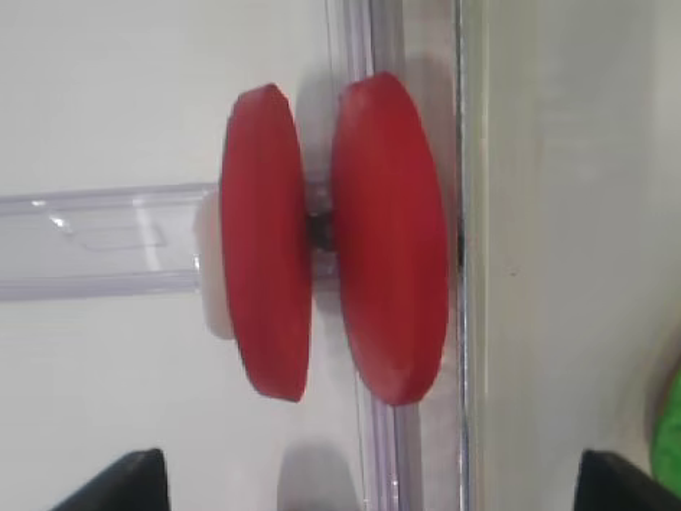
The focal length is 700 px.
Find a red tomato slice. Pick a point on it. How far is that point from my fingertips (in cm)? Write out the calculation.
Where the fingertips would meet: pixel (371, 477), depth ≈ 12.1 cm
Red tomato slice: pixel (263, 188), depth ≈ 15.3 cm
Ahead = object depth - fingertip depth = 15.3 - 12.1 = 3.2 cm
Right of the fingertips ≈ -2.3 cm
Down from the fingertips ≈ -5.5 cm
Total distance = √(ahead² + right² + down²) = √(3.2² + (-2.3)² + (-5.5)²) = 6.8 cm
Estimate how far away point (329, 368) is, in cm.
24.6
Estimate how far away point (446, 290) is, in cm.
15.3
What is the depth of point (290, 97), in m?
0.218
